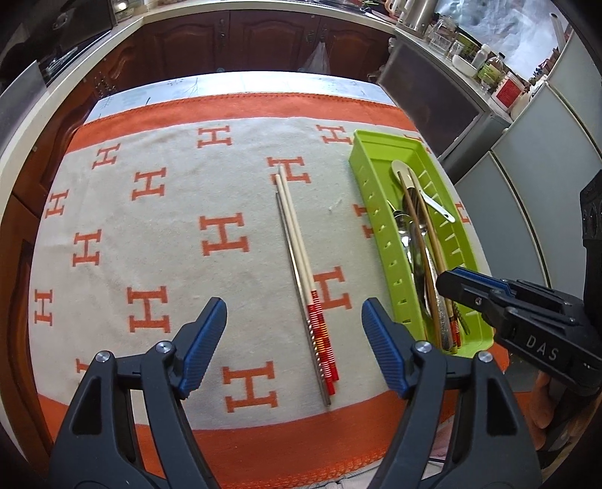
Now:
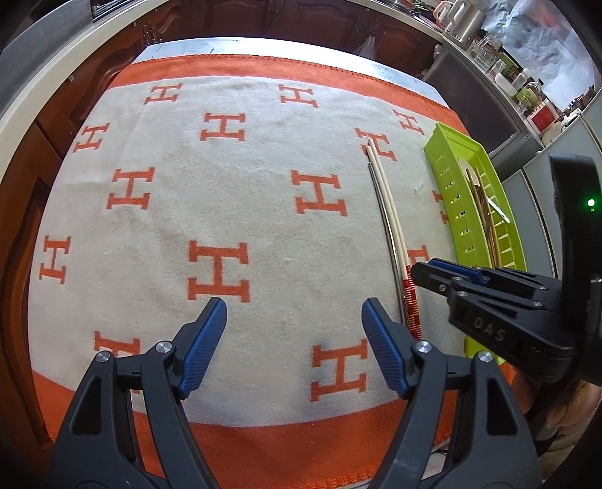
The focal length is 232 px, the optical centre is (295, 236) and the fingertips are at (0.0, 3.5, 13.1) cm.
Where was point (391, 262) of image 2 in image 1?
[296, 289]
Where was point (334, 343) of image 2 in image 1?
[240, 364]
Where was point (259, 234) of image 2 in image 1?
[174, 278]
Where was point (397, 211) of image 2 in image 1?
[303, 237]
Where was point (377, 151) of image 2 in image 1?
[288, 178]
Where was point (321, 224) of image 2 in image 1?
[224, 262]
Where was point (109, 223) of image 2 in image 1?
[76, 277]
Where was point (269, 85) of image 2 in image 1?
[190, 132]
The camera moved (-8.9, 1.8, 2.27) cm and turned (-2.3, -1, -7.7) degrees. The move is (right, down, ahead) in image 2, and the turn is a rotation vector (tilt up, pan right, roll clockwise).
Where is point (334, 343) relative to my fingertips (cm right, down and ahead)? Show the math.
Same point in image 1: (240, 364)
Lens distortion: too large to triangulate
Depth ≈ 16.1 cm
Right of the camera ≈ 3.0 cm
Down from the camera ≈ 8.1 cm
From the fingertips = (right, down, depth) − fingertips = (3.0, 8.1, 16.1) − (0.0, 3.5, 13.1) = (3.0, 4.6, 3.0) cm
Between the fingers? no
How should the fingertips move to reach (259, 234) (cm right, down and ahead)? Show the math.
Same point in image 1: (174, 278)
Lens distortion: too large to triangulate
Depth ≈ 18.1 cm
Right of the camera = (x − centre x) × depth ÷ focal length = (259 − 295) × 18.1 ÷ 232 = -2.8 cm
Down from the camera = (y − centre y) × depth ÷ focal length = (234 − 236) × 18.1 ÷ 232 = -0.2 cm
From the fingertips = (right, down, depth) − fingertips = (-2.8, -0.2, 18.1) − (0.0, 3.5, 13.1) = (-2.8, -3.7, 5.0) cm
Between the fingers? no
